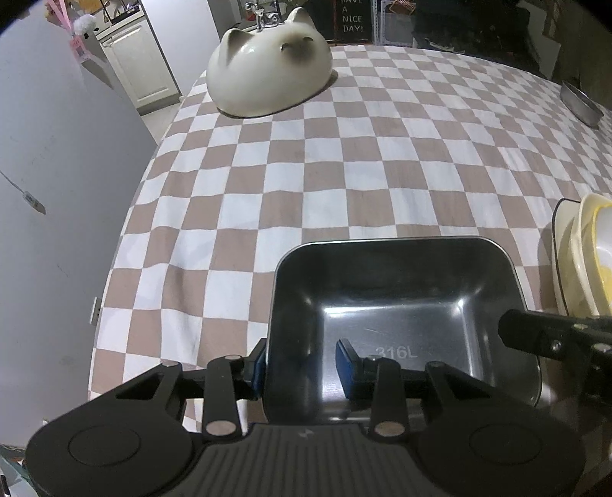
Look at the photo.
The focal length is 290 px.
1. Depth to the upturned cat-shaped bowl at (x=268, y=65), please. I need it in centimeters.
Maybe 25.6 cm.
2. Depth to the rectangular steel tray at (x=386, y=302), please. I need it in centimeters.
Maybe 18.6 cm.
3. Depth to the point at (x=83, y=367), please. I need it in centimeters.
Maybe 58.6 cm.
